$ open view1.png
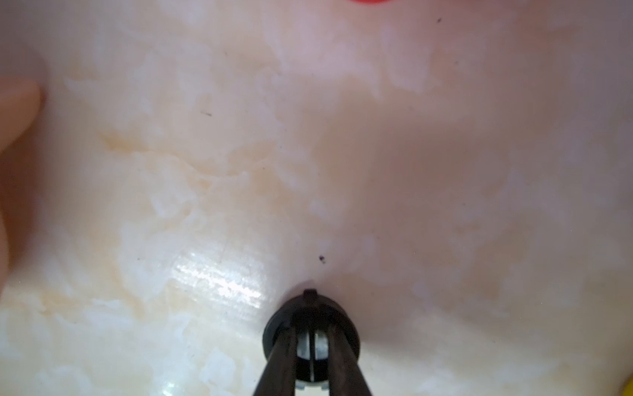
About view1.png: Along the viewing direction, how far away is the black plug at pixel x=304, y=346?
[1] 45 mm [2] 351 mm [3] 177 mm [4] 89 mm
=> 4
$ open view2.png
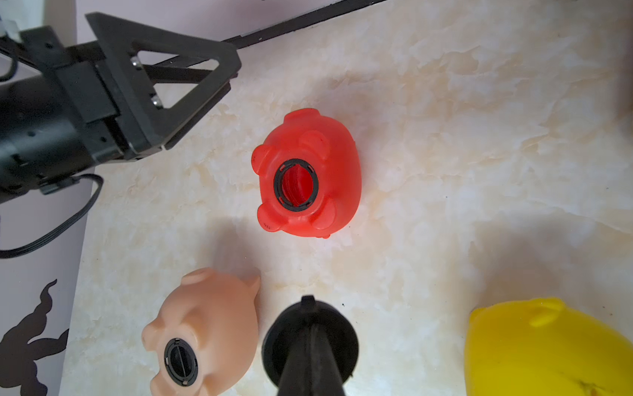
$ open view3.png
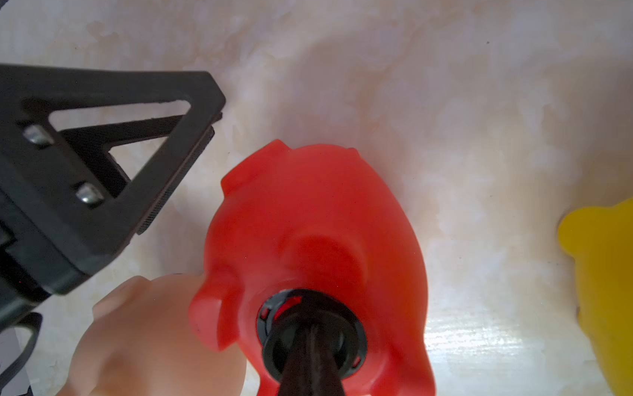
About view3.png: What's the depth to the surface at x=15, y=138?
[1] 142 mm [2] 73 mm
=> 2
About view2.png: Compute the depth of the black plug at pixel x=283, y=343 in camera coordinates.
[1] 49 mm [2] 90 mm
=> 2
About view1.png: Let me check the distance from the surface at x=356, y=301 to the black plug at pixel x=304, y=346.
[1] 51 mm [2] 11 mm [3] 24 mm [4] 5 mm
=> 3
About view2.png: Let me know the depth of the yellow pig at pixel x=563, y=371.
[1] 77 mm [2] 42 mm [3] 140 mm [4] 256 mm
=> 3
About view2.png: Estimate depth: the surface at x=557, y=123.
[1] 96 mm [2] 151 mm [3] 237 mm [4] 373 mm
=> 3
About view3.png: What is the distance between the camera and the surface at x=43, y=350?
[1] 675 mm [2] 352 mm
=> 2
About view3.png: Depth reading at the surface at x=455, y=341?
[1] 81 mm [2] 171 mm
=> 2
